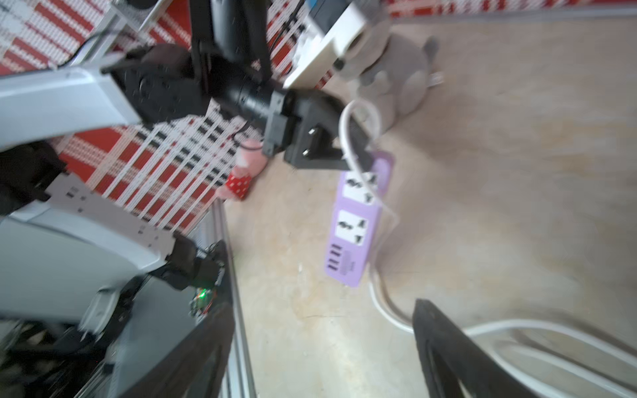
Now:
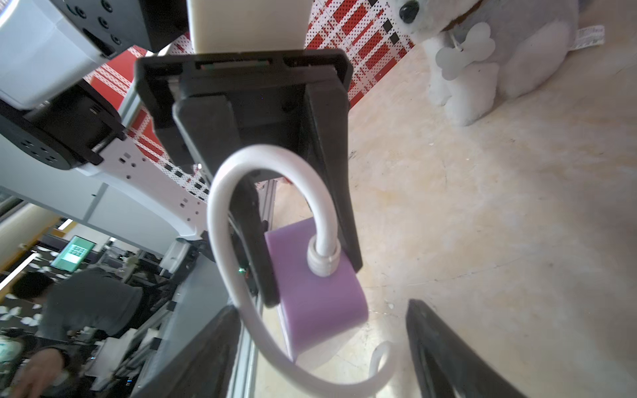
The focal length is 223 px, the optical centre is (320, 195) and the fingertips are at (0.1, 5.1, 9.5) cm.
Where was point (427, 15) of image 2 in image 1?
[350, 66]
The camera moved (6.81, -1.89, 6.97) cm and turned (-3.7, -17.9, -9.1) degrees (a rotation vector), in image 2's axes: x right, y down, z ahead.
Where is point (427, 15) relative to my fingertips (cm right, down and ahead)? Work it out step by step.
Match in image 1: (350, 66)
Lens distortion: small, but non-square pixels can throw off triangulation
Estimated depth ≈ 21.8 cm
Right of the camera ≈ 10.5 cm
Down from the camera ≈ -16.4 cm
From the fingertips = (right, down, depth) - fingertips = (10.5, -16.4, 21.8) - (0.1, 5.1, 9.5) = (10.4, -21.5, 12.3) cm
If I closed now, would that point be between the fingertips? no
